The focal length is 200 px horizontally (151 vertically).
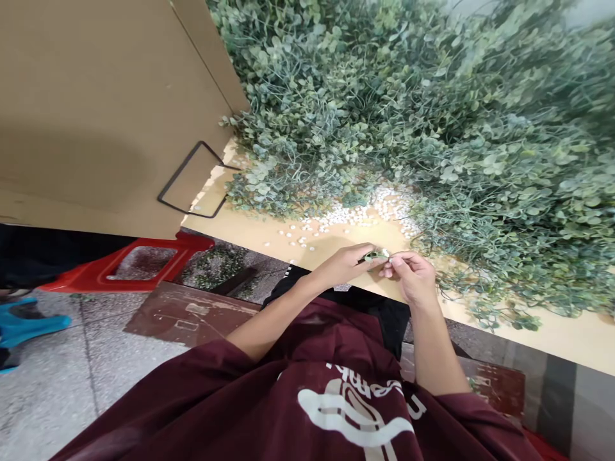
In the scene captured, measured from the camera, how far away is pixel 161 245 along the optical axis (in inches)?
39.01

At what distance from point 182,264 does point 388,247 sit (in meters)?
1.056

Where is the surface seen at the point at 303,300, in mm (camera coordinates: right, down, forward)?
(-4, 150, 331)

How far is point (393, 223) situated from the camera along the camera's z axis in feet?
1.308

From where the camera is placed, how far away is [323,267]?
1.093ft

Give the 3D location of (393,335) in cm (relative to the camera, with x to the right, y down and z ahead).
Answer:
(19.7, 31.6, 43.4)

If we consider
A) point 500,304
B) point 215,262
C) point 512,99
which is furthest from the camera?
point 215,262

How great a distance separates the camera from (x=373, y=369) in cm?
35.5

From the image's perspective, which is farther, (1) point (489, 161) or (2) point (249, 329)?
(2) point (249, 329)

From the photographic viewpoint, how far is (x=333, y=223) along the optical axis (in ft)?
1.320

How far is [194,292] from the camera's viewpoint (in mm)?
620

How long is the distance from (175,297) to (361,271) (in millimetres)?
554

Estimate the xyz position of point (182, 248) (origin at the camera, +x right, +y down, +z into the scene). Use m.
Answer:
(-0.572, 0.109, 1.057)

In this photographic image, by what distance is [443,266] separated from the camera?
37.7 cm

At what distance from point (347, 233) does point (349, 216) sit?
0.048 meters

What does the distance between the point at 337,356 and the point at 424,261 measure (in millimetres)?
280

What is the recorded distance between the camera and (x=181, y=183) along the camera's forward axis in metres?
0.371

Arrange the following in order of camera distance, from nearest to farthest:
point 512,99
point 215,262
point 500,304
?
point 512,99, point 500,304, point 215,262

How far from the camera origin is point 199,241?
3.690 ft

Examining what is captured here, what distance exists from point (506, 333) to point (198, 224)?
653 mm

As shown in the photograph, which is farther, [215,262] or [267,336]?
[215,262]

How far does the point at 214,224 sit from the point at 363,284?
321 mm

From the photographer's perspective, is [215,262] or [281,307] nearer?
[281,307]
